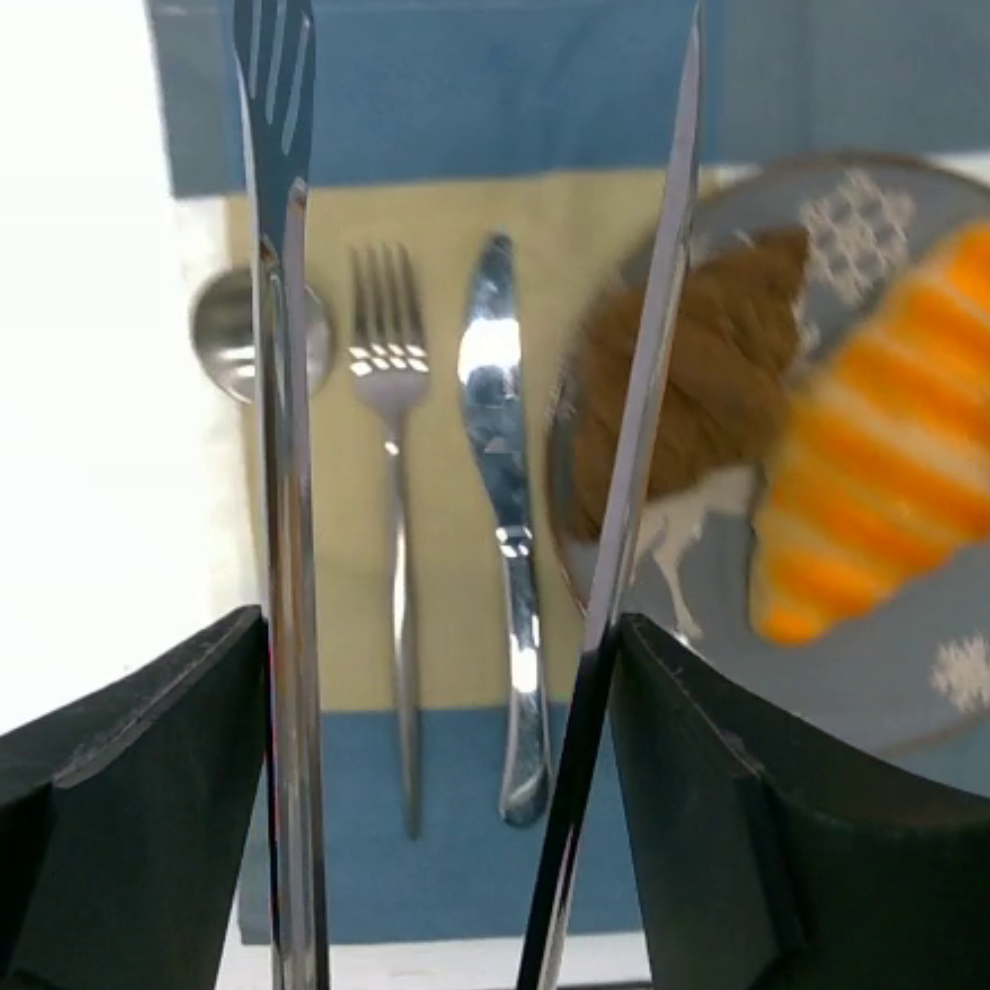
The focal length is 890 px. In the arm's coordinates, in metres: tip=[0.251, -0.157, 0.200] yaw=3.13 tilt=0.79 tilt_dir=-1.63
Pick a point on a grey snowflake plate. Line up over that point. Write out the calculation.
Grey snowflake plate: at (903, 675)
Going straight down, the gripper lands at: (440, 526)
Error right in the picture ≈ 0.173 m
Error up in the picture ≈ -0.054 m
Picture right, in the arm's axes = (cos(yaw), sin(yaw)) = (cos(3.13), sin(3.13)) = (-1.000, 0.012)
Picture up, in the arm's axes = (-sin(yaw), cos(yaw)) = (-0.012, -1.000)
Move = error right × picture right + error up × picture up = 0.173 × (-1.000, 0.012) + (-0.054) × (-0.012, -1.000) = (-0.172, 0.056) m
Target = tip + move = (0.251, -0.157) + (-0.172, 0.056) = (0.079, -0.101) m
Distance to move = √((-0.172)² + 0.056²) = 0.181 m
Already lined up (within 0.02 m)? 0.181 ≥ 0.02, so no
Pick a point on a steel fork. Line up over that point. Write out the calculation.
Steel fork: at (386, 352)
Going straight down, the gripper lands at: (440, 526)
Error right in the picture ≈ -0.020 m
Error up in the picture ≈ 0.064 m
Picture right, in the arm's axes = (cos(yaw), sin(yaw)) = (cos(3.13), sin(3.13)) = (-1.000, 0.012)
Picture up, in the arm's axes = (-sin(yaw), cos(yaw)) = (-0.012, -1.000)
Move = error right × picture right + error up × picture up = -0.020 × (-1.000, 0.012) + 0.064 × (-0.012, -1.000) = (0.019, -0.064) m
Target = tip + move = (0.251, -0.157) + (0.019, -0.064) = (0.270, -0.221) m
Distance to move = √(0.019² + (-0.064)²) = 0.067 m
Already lined up (within 0.02 m)? 0.067 ≥ 0.02, so no
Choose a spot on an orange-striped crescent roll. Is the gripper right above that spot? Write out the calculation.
Orange-striped crescent roll: at (887, 461)
Going straight down, the gripper lands at: (440, 526)
Error right in the picture ≈ 0.140 m
Error up in the picture ≈ 0.027 m
Picture right, in the arm's axes = (cos(yaw), sin(yaw)) = (cos(3.13), sin(3.13)) = (-1.000, 0.012)
Picture up, in the arm's axes = (-sin(yaw), cos(yaw)) = (-0.012, -1.000)
Move = error right × picture right + error up × picture up = 0.140 × (-1.000, 0.012) + 0.027 × (-0.012, -1.000) = (-0.140, -0.025) m
Target = tip + move = (0.251, -0.157) + (-0.140, -0.025) = (0.111, -0.182) m
Distance to move = √((-0.140)² + (-0.025)²) = 0.142 m
Lined up (within 0.02 m)? 0.142 ≥ 0.02, so no
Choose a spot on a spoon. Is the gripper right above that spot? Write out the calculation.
Spoon: at (222, 330)
Going straight down, the gripper lands at: (440, 526)
Error right in the picture ≈ -0.076 m
Error up in the picture ≈ 0.070 m
Picture right, in the arm's axes = (cos(yaw), sin(yaw)) = (cos(3.13), sin(3.13)) = (-1.000, 0.012)
Picture up, in the arm's axes = (-sin(yaw), cos(yaw)) = (-0.012, -1.000)
Move = error right × picture right + error up × picture up = -0.076 × (-1.000, 0.012) + 0.070 × (-0.012, -1.000) = (0.075, -0.071) m
Target = tip + move = (0.251, -0.157) + (0.075, -0.071) = (0.326, -0.228) m
Distance to move = √(0.075² + (-0.071)²) = 0.103 m
Lined up (within 0.02 m)? 0.103 ≥ 0.02, so no
